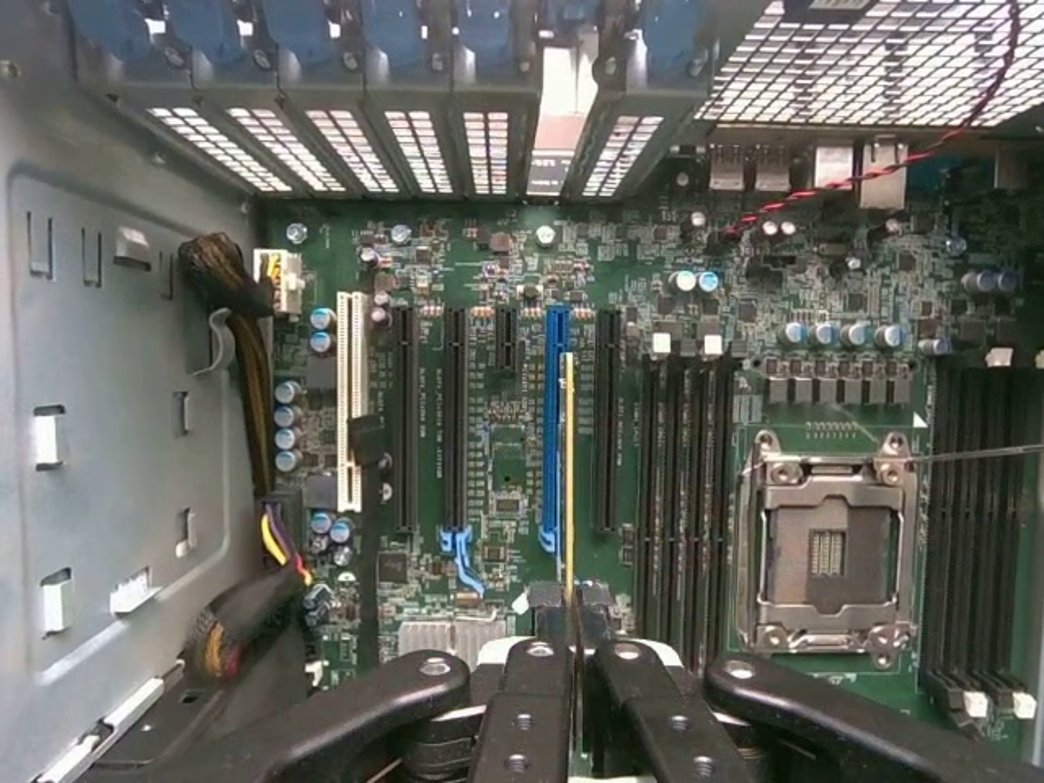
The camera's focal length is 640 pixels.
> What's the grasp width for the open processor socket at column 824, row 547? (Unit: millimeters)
The estimated width of the open processor socket at column 824, row 547 is 77 mm.
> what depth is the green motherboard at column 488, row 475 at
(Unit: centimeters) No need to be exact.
The green motherboard at column 488, row 475 has a depth from the camera of 27 cm.
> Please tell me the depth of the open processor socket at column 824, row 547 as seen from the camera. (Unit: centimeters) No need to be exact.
The estimated depth of the open processor socket at column 824, row 547 from the camera is 27 cm.
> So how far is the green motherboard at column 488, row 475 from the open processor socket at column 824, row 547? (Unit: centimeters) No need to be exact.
From the green motherboard at column 488, row 475 to the open processor socket at column 824, row 547 it is 15 cm.
